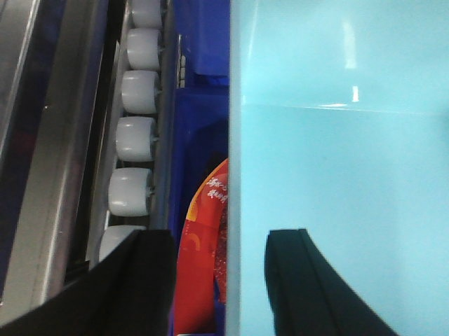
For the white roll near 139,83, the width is 28 millimeters.
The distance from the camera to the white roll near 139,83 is 270 millimeters.
